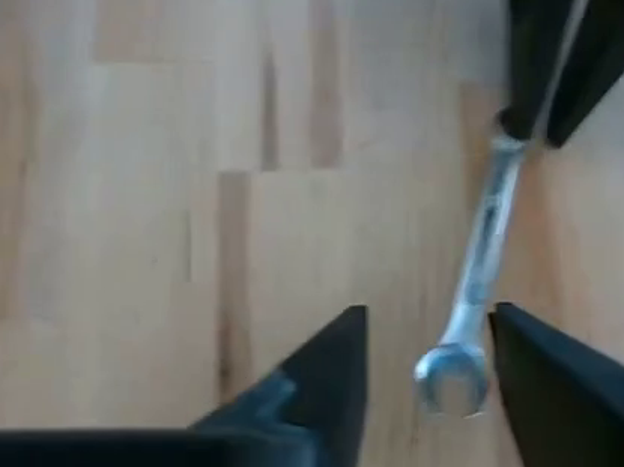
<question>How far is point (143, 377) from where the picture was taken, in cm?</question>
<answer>around 15.8 centimeters</answer>
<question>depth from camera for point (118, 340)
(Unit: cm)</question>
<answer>around 16.1 centimeters</answer>
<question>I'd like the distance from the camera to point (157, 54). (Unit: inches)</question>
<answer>around 7.2 inches</answer>
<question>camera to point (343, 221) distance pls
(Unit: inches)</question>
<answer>around 6.6 inches</answer>
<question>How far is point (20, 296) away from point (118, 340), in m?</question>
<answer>around 0.033 meters</answer>
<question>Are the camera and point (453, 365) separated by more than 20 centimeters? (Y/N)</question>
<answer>N</answer>
